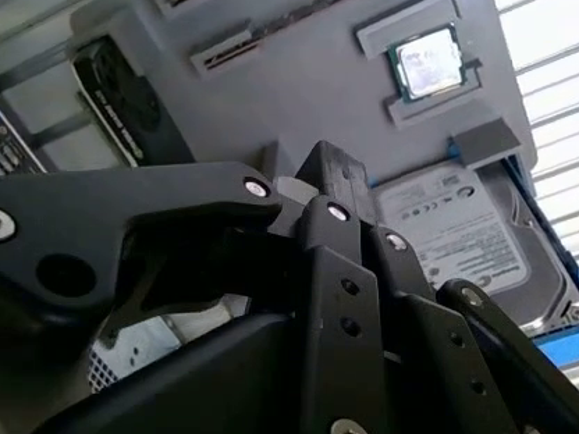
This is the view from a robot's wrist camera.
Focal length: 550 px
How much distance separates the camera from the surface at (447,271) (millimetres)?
Around 267mm.

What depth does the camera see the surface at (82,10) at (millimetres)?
Around 299mm.

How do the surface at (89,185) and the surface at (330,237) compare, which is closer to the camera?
The surface at (89,185).

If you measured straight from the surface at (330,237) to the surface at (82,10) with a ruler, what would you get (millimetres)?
Around 254mm.

